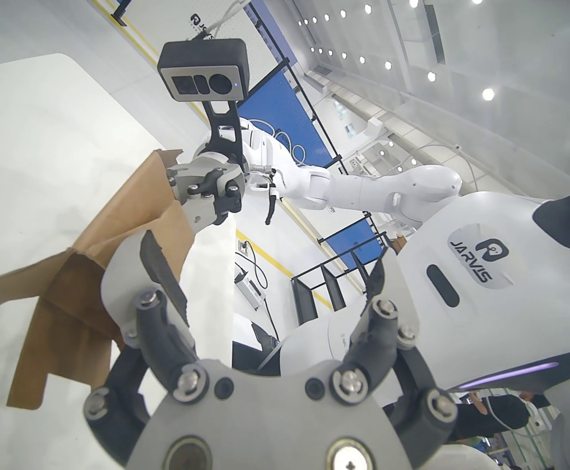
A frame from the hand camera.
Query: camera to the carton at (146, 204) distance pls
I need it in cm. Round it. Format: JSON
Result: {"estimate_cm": 12}
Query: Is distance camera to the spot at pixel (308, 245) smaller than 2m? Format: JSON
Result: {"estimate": false}
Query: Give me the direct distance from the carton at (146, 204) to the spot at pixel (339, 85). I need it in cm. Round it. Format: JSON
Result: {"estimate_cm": 657}
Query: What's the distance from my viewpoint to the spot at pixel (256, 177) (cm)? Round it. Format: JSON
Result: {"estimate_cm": 30}
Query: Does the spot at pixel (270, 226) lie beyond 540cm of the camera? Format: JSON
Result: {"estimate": false}
